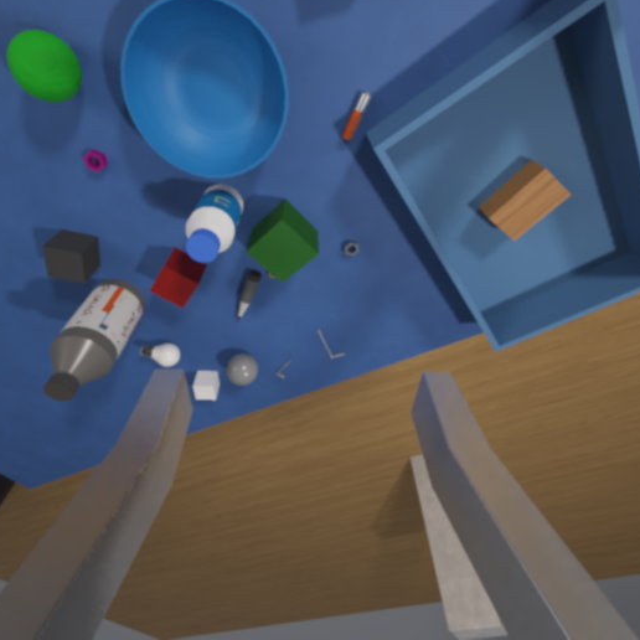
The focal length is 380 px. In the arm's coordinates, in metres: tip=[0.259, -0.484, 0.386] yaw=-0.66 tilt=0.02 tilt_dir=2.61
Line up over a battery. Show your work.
Battery: pixel (356, 115)
Where the gripper would land: (308, 125)
Offset right in the picture ≈ 0.047 m
Offset up in the picture ≈ 0.013 m
Picture right, in the arm's axes = (cos(yaw), sin(yaw)) = (cos(-0.66), sin(-0.66)) = (0.790, -0.613)
Picture up, in the arm's axes = (-sin(yaw), cos(yaw)) = (0.613, 0.790)
Move = offset right * picture right + offset up * picture up = 0.047 * (0.790, -0.613) + 0.013 * (0.613, 0.790) = (0.045, -0.019) m
New position = tip + move = (0.259, -0.484) + (0.045, -0.019) = (0.304, -0.503) m
Distance to move = sqrt(0.045^2 + (-0.019)^2) = 0.049 m
Lined up to begin with (within 0.02 m)? 0.049 >= 0.02, so no
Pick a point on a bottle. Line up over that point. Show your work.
Bottle: pixel (213, 222)
Where the gripper would land: (308, 125)
Offset right in the picture ≈ -0.088 m
Offset up in the picture ≈ -0.072 m
Picture right, in the arm's axes = (cos(yaw), sin(yaw)) = (cos(-0.66), sin(-0.66)) = (0.790, -0.613)
Picture up, in the arm's axes = (-sin(yaw), cos(yaw)) = (0.613, 0.790)
Move = offset right * picture right + offset up * picture up = -0.088 * (0.790, -0.613) + (-0.072) * (0.613, 0.790) = (-0.114, -0.003) m
New position = tip + move = (0.259, -0.484) + (-0.114, -0.003) = (0.145, -0.487) m
Distance to move = sqrt((-0.114)^2 + (-0.003)^2) = 0.114 m
Lined up to begin with (within 0.02 m)? 0.114 >= 0.02, so no
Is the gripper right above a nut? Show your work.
Nut: pixel (351, 251)
Where the gripper would land: (308, 125)
Offset right in the picture ≈ 0.059 m
Offset up in the picture ≈ -0.144 m
Picture right, in the arm's axes = (cos(yaw), sin(yaw)) = (cos(-0.66), sin(-0.66)) = (0.790, -0.613)
Picture up, in the arm's axes = (-sin(yaw), cos(yaw)) = (0.613, 0.790)
Move = offset right * picture right + offset up * picture up = 0.059 * (0.790, -0.613) + (-0.144) * (0.613, 0.790) = (-0.042, -0.150) m
New position = tip + move = (0.259, -0.484) + (-0.042, -0.150) = (0.217, -0.634) m
Distance to move = sqrt((-0.042)^2 + (-0.150)^2) = 0.156 m
Lined up (within 0.02 m)? 0.156 >= 0.02, so no
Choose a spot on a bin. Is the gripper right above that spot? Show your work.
Bin: pixel (548, 125)
Where the gripper would land: (308, 125)
Offset right in the picture ≈ 0.242 m
Offset up in the picture ≈ 0.007 m
Picture right, in the arm's axes = (cos(yaw), sin(yaw)) = (cos(-0.66), sin(-0.66)) = (0.790, -0.613)
Picture up, in the arm's axes = (-sin(yaw), cos(yaw)) = (0.613, 0.790)
Move = offset right * picture right + offset up * picture up = 0.242 * (0.790, -0.613) + 0.007 * (0.613, 0.790) = (0.195, -0.143) m
New position = tip + move = (0.259, -0.484) + (0.195, -0.143) = (0.454, -0.627) m
Distance to move = sqrt(0.195^2 + (-0.143)^2) = 0.242 m
Lined up (within 0.02 m)? 0.242 >= 0.02, so no
